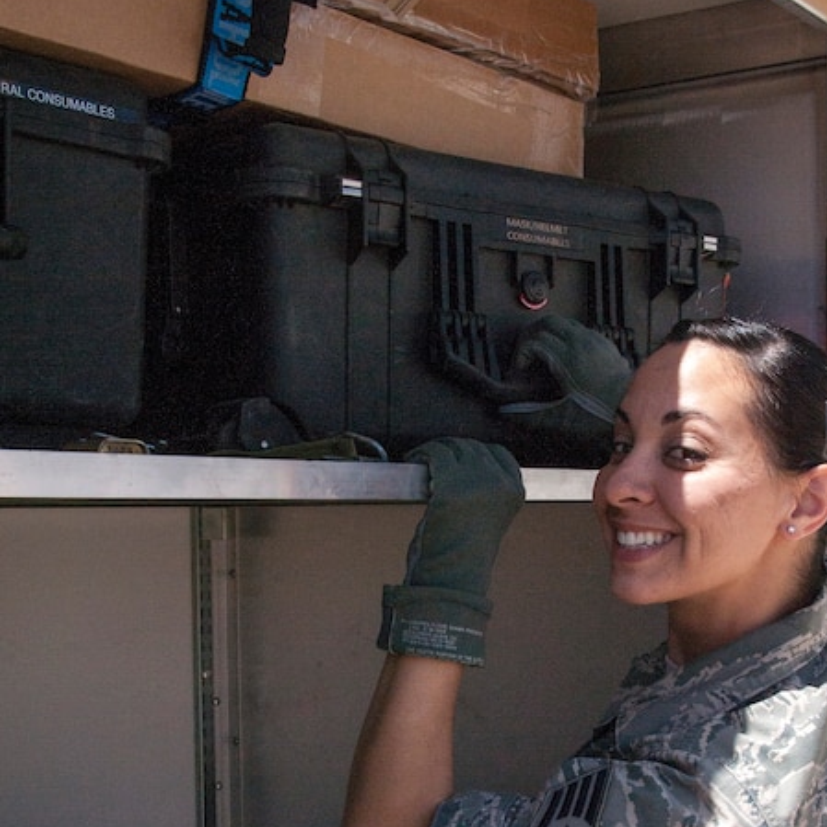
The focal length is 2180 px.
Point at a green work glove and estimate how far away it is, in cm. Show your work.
Pixel: (454, 553)
Edges: (426, 654), (481, 444)
Size in pixels = √((481 − 426)² + (654 − 444)²) = 217 px
True size ≈ 17.5 cm
Distance from the camera = focal length × true size ÷ size in pixels = 2180 × 17.5 ÷ 217 = 175.8 cm
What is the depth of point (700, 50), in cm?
235.4
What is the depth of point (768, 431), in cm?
176.6
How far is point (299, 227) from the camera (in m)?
1.870
